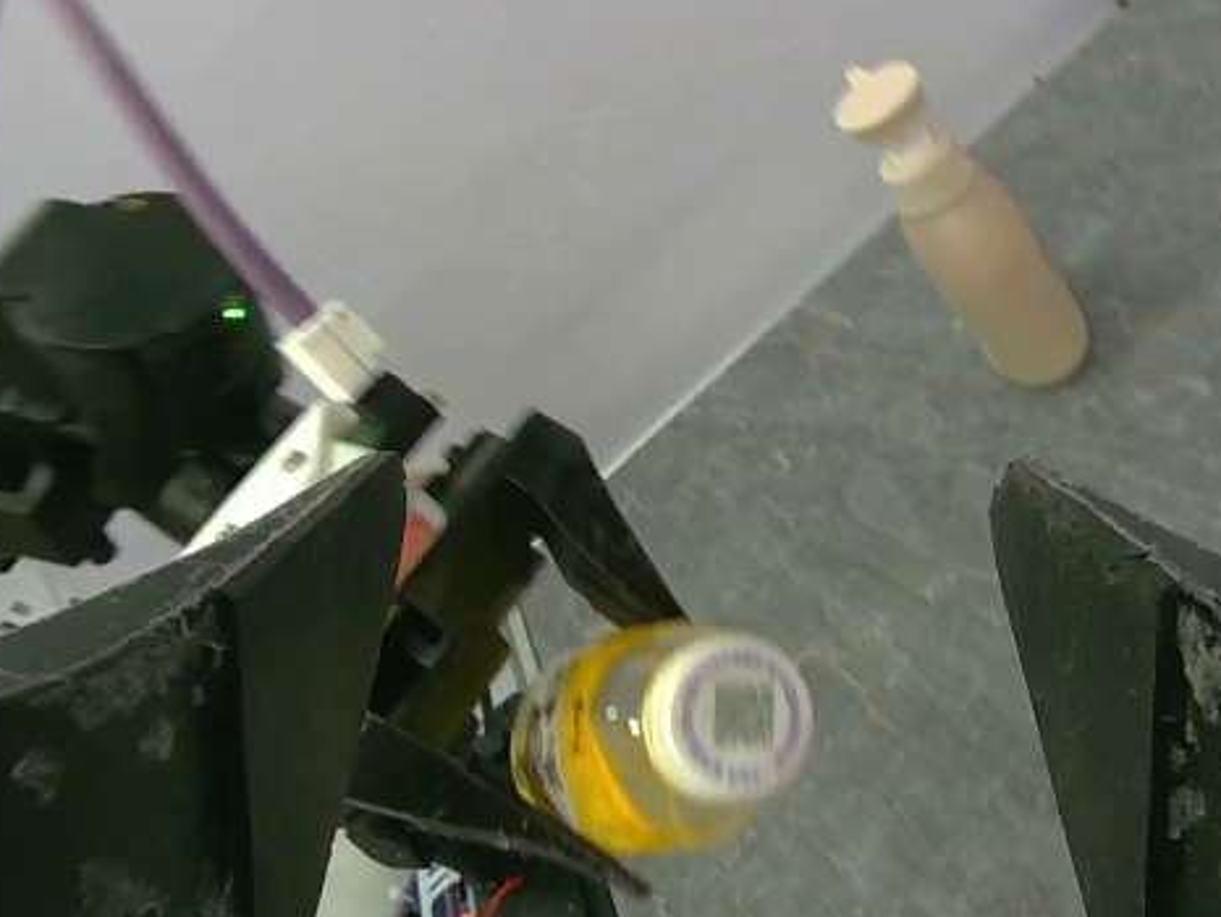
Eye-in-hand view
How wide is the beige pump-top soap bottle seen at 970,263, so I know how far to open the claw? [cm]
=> approx. 5.9 cm
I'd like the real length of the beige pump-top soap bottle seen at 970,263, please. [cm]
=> approx. 21.7 cm
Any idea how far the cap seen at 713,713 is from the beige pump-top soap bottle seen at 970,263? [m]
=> approx. 0.403 m
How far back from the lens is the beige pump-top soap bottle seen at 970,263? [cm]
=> approx. 55.1 cm
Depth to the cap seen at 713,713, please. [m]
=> approx. 0.191 m
